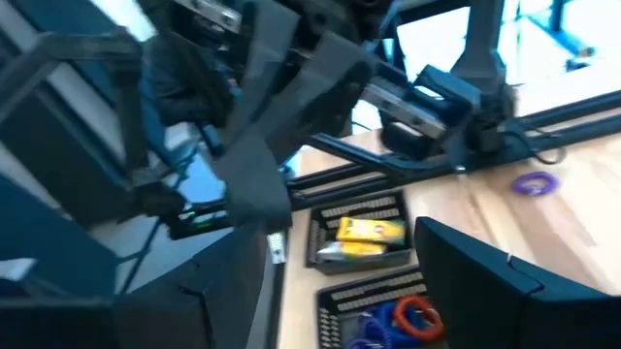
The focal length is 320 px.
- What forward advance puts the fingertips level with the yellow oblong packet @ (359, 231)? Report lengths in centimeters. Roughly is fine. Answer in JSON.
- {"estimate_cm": 32}
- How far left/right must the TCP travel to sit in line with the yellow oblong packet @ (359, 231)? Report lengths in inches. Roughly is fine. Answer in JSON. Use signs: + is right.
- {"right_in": 2}
